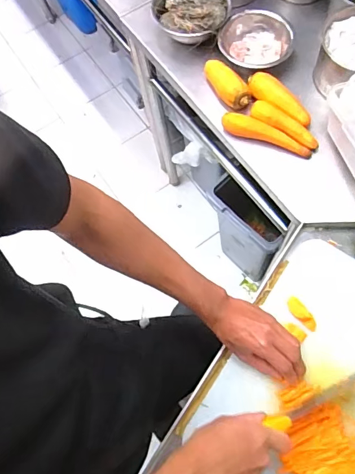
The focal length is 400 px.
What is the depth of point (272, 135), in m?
0.764
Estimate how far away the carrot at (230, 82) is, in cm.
82.5
